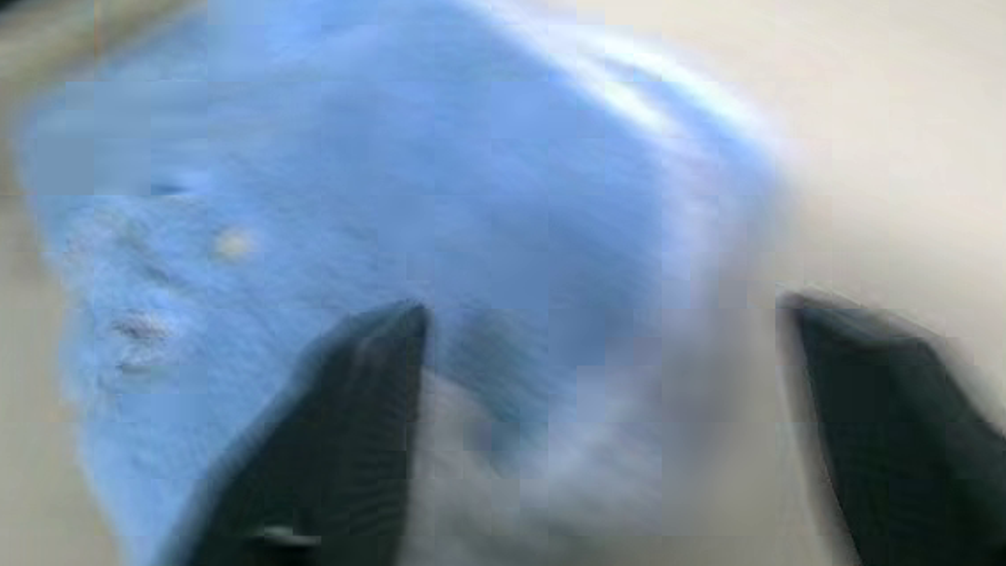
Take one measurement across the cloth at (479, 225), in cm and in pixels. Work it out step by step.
Physical span ≈ 15.4 cm
Edge pixels: (62, 278), (774, 189)
Apparent span = √((774 - 62)² + (278 - 189)²) = 718 px
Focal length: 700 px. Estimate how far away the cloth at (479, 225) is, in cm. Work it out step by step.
Depth = focal length × physical span / apparent span = 700 × 15.4 / 718 = 15.0 cm
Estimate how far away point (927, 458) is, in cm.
6.9
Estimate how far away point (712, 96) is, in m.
0.161
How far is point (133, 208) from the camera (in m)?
0.152
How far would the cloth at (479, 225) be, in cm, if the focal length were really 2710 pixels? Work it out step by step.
Depth = focal length × physical span / apparent span = 2710 × 15.4 / 718 = 58.1 cm
